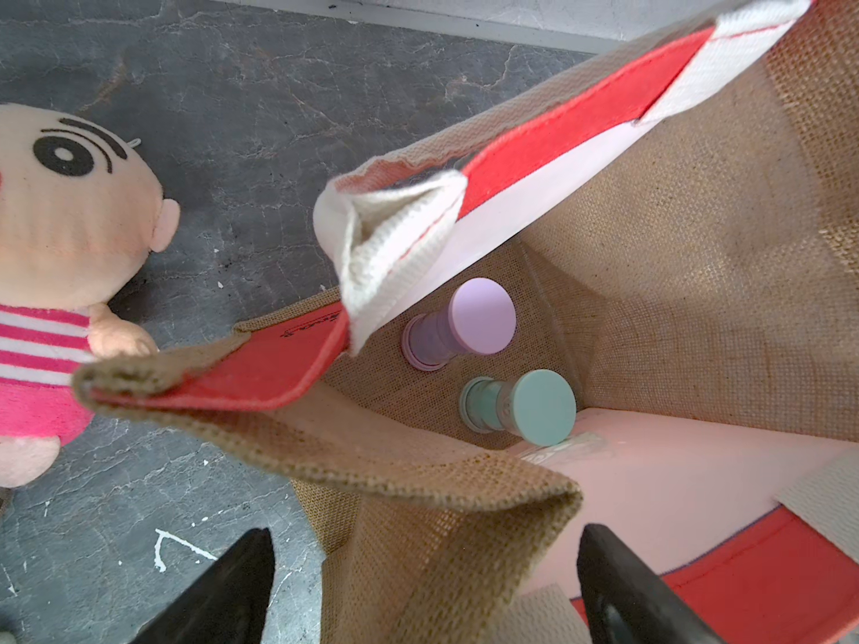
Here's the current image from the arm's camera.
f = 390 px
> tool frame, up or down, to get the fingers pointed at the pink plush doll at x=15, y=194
up
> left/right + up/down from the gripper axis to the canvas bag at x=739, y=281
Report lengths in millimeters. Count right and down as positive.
(157, -22)
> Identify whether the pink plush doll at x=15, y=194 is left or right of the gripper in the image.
left
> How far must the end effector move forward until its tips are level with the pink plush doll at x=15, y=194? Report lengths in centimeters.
12.7
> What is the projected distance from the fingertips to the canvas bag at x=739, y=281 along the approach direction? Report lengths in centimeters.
12.3
